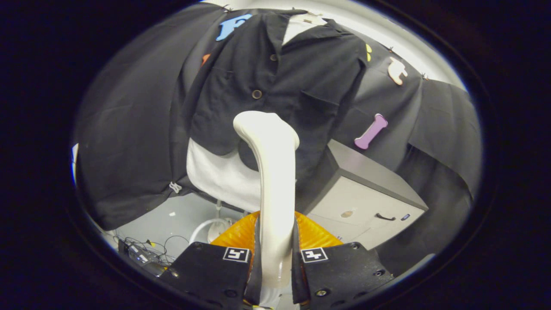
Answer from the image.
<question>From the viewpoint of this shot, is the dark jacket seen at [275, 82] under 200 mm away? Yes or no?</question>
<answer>No</answer>
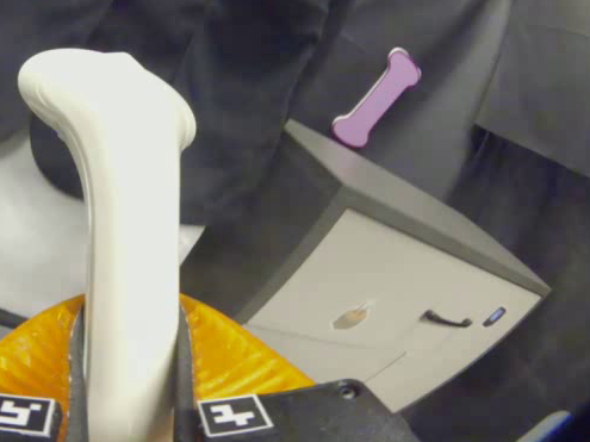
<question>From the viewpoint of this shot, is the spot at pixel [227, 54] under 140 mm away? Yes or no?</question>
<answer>No</answer>
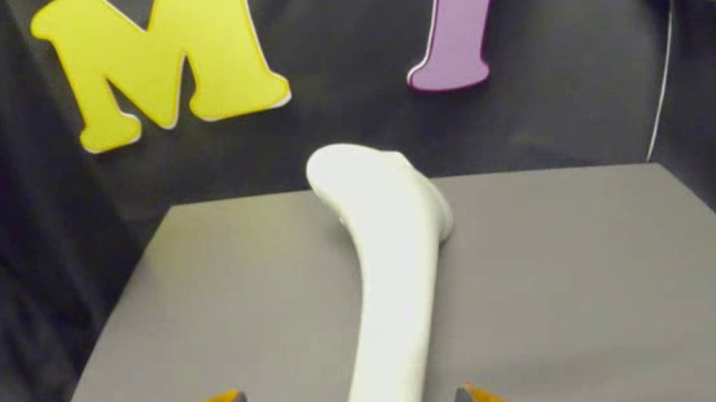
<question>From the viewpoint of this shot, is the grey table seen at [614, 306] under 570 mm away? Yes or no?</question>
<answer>Yes</answer>
